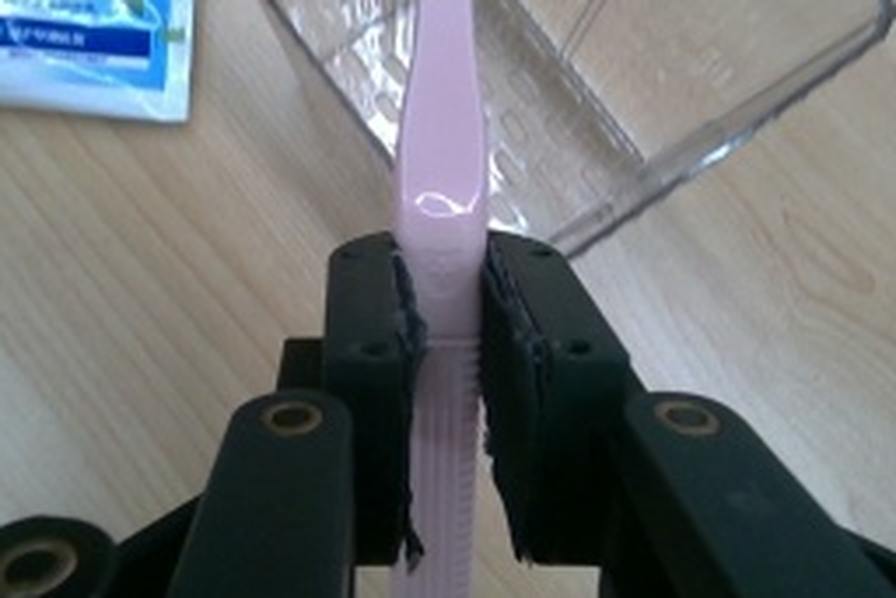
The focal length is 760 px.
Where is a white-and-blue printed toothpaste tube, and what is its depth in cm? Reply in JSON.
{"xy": [68, 36], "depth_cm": 24.9}
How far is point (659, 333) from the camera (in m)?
0.24
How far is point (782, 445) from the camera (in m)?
0.24
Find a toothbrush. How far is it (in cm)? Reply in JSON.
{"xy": [442, 575], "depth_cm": 10.2}
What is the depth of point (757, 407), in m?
0.24
